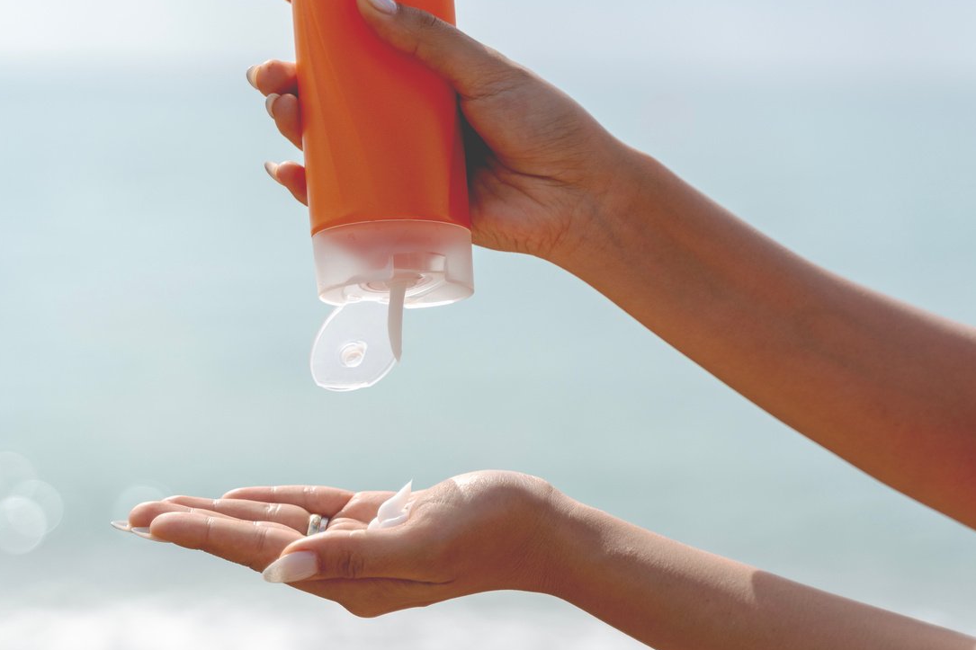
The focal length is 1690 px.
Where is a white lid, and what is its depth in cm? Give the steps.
Position in the image: (380, 291)
Edges: (314, 378), (437, 222)
Apparent size = √((437 - 314)² + (378 - 222)²) = 199 px
Real size ≈ 7.3 cm
Depth = focal length · real size / apparent size = 1690 · 7.3 / 199 = 62.0 cm
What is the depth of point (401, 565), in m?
0.586
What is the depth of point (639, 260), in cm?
67.9
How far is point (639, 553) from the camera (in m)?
0.619
